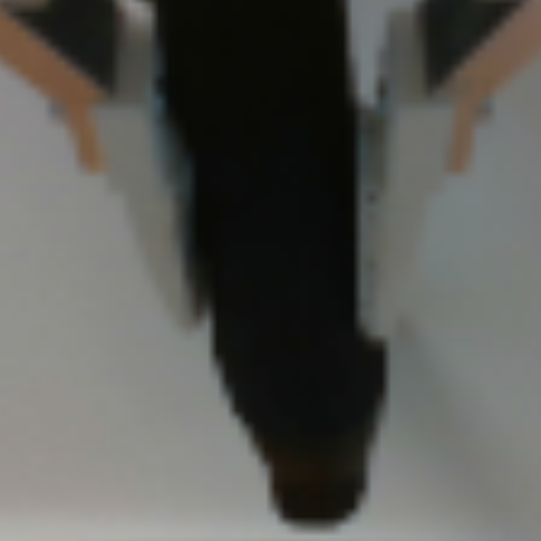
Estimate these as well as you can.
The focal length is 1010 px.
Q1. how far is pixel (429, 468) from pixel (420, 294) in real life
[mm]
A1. roughly 66 mm

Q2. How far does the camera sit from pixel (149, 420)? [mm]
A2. roughly 326 mm

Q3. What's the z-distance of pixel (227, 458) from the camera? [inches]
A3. roughly 13.1 in

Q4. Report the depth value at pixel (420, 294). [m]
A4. roughly 0.303 m

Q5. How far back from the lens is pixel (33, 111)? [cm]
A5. roughly 27.5 cm

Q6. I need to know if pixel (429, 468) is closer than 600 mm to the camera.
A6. yep

